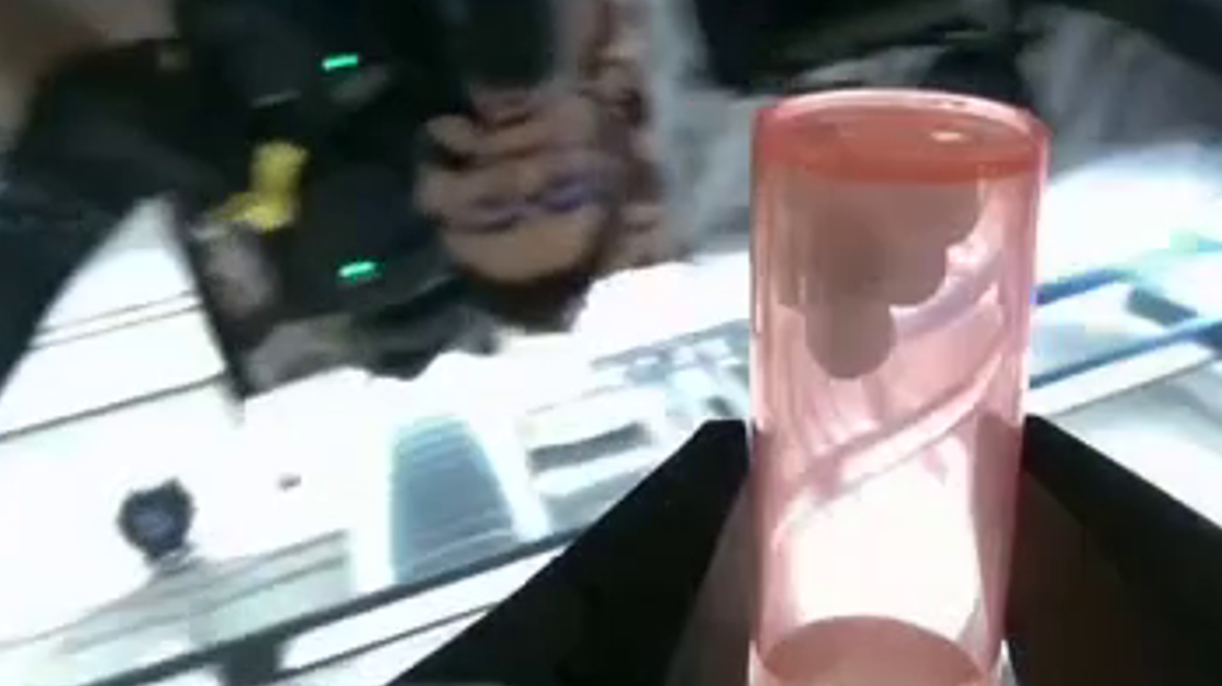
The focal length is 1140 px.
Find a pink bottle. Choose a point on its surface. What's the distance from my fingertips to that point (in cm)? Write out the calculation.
Where the fingertips would meet: at (866, 471), depth ≈ 11.0 cm
Pink bottle: at (901, 173), depth ≈ 8.6 cm
Forward = object depth - fingertip depth = 8.6 - 11.0 = -2.4 cm
Right of the fingertips ≈ 0.0 cm
Down from the fingertips ≈ -2.7 cm
Distance = √(forward² + right² + down²) = √((-2.4)² + 0.0² + (-2.7)²) = 3.6 cm
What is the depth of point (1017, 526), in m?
0.09
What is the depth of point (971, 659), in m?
0.10
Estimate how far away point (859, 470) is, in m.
0.09
